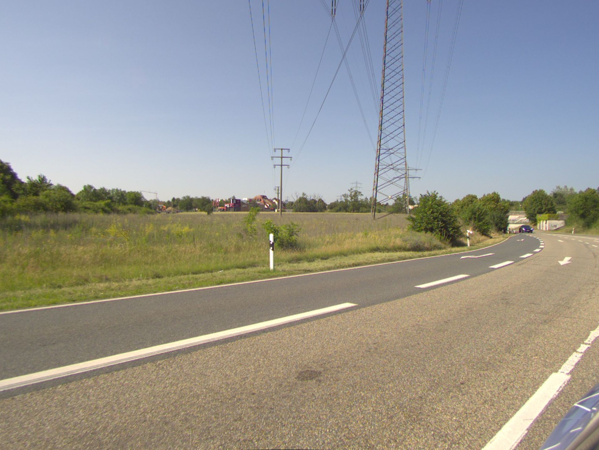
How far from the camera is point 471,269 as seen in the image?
40.8 feet

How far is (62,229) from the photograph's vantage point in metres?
23.5

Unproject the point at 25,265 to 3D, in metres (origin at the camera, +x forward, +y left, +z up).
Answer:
(10.21, 7.69, -1.09)

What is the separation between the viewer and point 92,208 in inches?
2543

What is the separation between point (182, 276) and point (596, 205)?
311 feet

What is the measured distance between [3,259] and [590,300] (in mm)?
14295

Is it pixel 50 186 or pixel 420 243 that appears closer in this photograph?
pixel 420 243

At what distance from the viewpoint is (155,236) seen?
847 inches

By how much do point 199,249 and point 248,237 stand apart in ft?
16.1

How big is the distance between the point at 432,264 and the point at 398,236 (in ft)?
35.2

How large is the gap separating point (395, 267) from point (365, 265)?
1.06 meters

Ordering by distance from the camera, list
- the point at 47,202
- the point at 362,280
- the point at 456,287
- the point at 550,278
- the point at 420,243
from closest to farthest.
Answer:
the point at 456,287, the point at 362,280, the point at 550,278, the point at 420,243, the point at 47,202

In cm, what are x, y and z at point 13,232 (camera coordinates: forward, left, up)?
(2110, 1666, -42)

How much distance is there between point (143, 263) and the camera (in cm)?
1222

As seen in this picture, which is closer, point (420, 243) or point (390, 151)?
point (420, 243)

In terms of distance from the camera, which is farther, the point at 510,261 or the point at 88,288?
the point at 510,261

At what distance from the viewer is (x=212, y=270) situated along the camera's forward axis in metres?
11.5

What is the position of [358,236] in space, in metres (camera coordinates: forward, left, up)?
(23.48, -3.72, -0.65)

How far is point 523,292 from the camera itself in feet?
26.7

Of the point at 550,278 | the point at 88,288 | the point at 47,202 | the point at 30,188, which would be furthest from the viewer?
the point at 30,188

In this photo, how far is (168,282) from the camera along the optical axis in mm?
9054

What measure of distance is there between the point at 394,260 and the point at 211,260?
734 centimetres

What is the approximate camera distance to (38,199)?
48.2 meters
